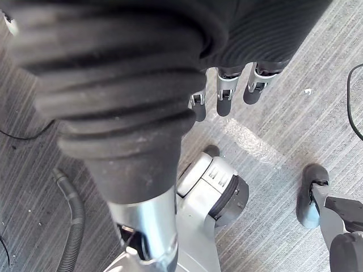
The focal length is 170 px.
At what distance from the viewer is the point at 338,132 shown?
0.514 metres

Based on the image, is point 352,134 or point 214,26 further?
point 352,134

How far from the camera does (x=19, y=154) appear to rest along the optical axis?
0.745m

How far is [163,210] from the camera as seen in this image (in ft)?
0.241

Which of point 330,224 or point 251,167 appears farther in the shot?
point 251,167

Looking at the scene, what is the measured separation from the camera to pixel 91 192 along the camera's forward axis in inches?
27.09

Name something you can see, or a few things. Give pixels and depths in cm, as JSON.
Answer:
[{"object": "grey floor", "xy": [317, 112], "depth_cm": 51.9}]

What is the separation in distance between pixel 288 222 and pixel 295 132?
0.964ft

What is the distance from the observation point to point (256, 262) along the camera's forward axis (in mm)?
592

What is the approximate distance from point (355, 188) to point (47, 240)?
1188mm

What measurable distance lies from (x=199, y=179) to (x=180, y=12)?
0.220 meters

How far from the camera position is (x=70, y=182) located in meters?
0.679

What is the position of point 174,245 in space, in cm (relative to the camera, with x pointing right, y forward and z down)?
(-0.2, 9.4, 5.6)

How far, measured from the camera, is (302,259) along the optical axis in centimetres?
56.6

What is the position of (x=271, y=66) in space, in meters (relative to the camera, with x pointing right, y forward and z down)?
(0.064, 0.117, -0.052)

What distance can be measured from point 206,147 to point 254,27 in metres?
0.526

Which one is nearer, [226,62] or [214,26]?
[214,26]

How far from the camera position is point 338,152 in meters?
0.520
